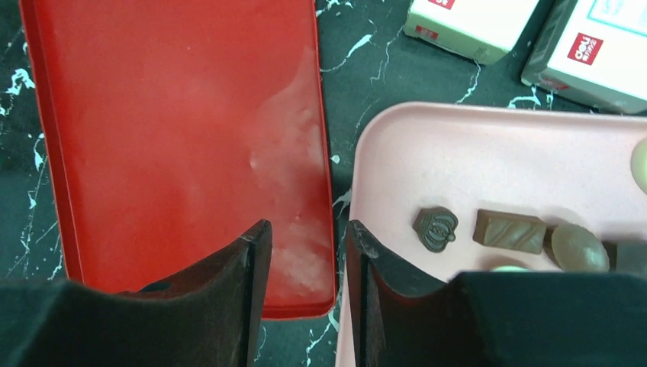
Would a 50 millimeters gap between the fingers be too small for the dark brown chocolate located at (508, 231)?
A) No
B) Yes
A
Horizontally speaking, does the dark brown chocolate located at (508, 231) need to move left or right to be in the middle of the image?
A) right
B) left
B
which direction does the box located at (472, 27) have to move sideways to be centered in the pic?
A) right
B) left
B
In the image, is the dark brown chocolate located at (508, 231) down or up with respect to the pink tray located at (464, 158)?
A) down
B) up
A
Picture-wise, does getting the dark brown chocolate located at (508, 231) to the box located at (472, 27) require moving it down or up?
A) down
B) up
B
